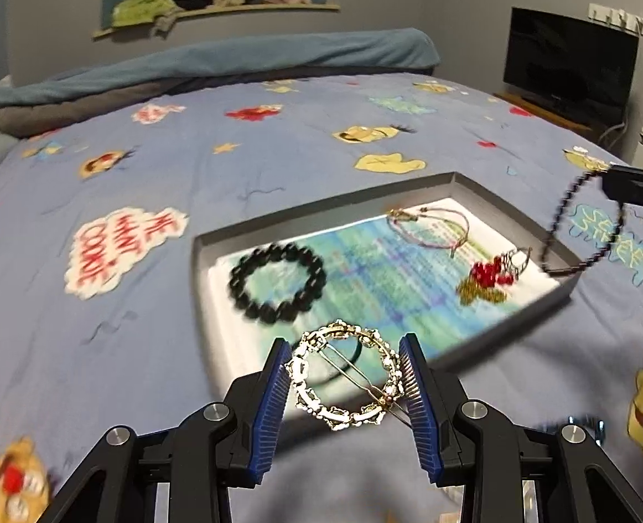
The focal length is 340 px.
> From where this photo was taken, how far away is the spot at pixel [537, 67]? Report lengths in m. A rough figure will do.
~1.21 metres
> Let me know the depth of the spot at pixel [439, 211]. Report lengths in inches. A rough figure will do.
~14 inches
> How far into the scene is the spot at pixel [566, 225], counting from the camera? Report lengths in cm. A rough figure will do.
~34 centimetres
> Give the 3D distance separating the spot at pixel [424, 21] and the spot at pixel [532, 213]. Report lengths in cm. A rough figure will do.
~242 centimetres
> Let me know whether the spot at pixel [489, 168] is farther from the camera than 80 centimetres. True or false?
false
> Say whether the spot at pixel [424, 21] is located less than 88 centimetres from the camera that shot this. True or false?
false
